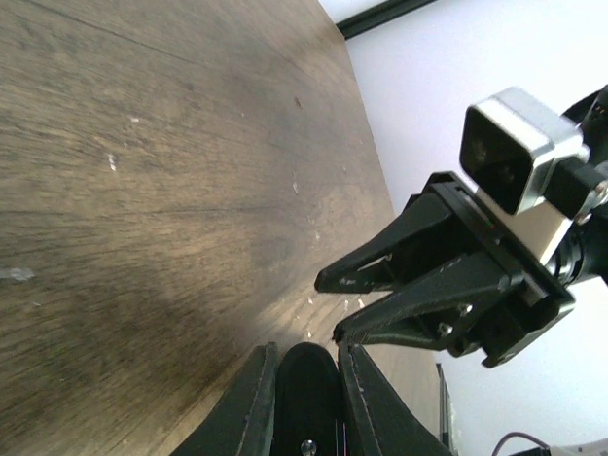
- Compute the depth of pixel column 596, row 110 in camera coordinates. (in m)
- Around 0.200 m
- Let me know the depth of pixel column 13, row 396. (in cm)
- Around 8.3 cm
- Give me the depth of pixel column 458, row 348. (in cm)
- Around 20.9 cm
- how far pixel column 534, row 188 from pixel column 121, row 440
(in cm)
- Around 17.4 cm
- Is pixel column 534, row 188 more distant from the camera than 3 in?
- Yes
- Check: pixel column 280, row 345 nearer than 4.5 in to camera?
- No
